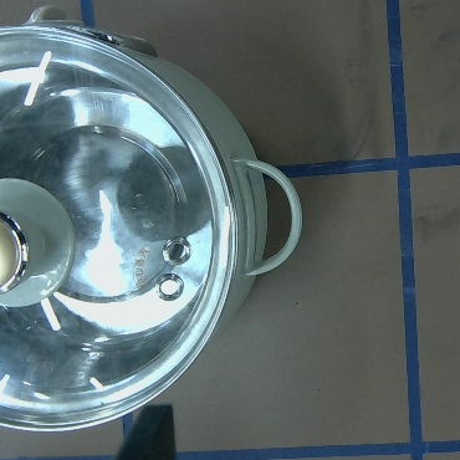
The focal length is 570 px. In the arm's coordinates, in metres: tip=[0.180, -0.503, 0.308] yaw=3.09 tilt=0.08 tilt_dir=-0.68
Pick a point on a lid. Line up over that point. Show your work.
Lid: pixel (69, 225)
Where the gripper would land: (343, 254)
Gap right in the image ≈ -0.148 m
Gap up in the image ≈ 0.040 m
Image right, in the arm's axes = (cos(yaw), sin(yaw)) = (cos(3.09), sin(3.09)) = (-0.999, 0.052)
Image up, in the arm's axes = (-sin(yaw), cos(yaw)) = (-0.052, -0.999)
Move = gap right * image right + gap up * image up = -0.148 * (-0.999, 0.052) + 0.040 * (-0.052, -0.999) = (0.146, -0.048) m
Target = tip + move = (0.180, -0.503) + (0.146, -0.048) = (0.326, -0.551) m
Length of the move = sqrt(0.146^2 + (-0.048)^2) = 0.154 m
Lined up before the move (within 0.02 m)? 0.154 >= 0.02, so no
